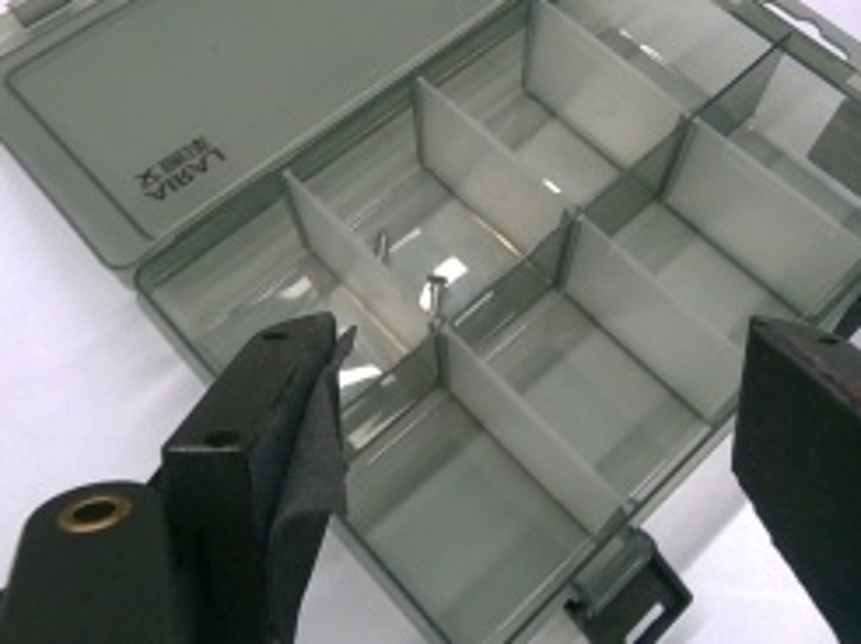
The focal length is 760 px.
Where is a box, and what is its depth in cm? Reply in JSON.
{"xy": [463, 131], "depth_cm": 21.9}
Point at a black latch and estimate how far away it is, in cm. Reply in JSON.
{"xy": [631, 596], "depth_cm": 18.4}
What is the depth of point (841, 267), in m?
0.209
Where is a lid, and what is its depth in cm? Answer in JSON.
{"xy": [169, 64], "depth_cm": 26.7}
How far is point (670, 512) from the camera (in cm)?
21.2
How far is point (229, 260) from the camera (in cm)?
23.8
